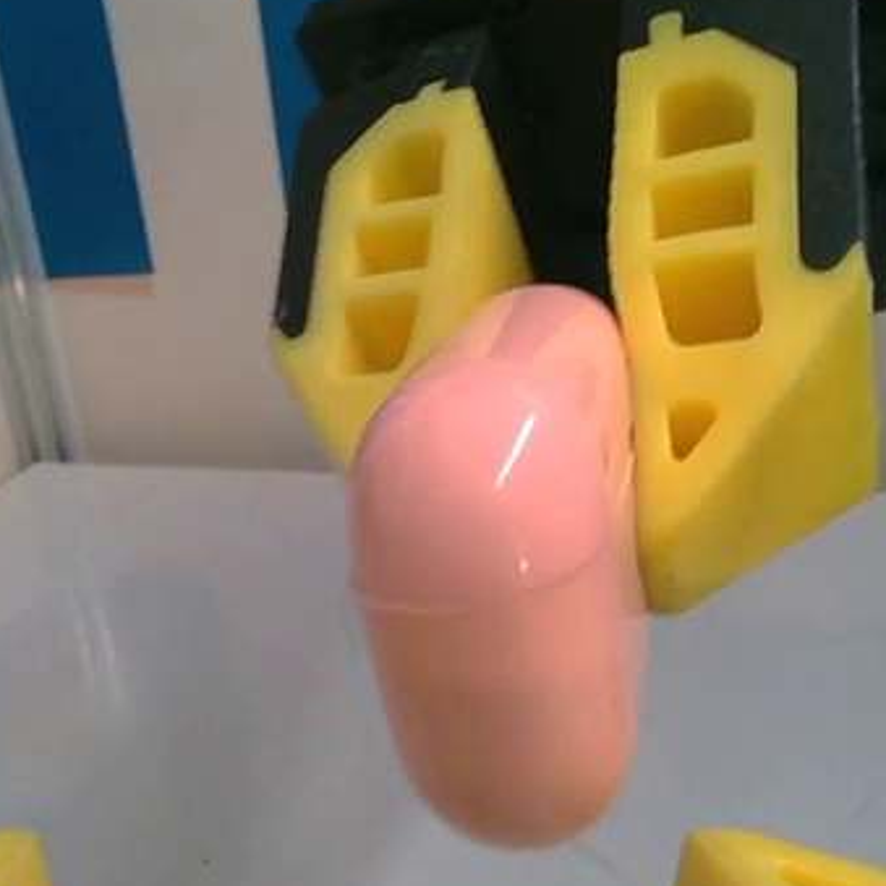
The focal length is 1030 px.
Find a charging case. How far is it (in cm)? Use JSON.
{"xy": [503, 610], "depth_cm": 7.7}
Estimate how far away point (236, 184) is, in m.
0.692
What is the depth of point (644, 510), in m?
0.102
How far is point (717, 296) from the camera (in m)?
0.109
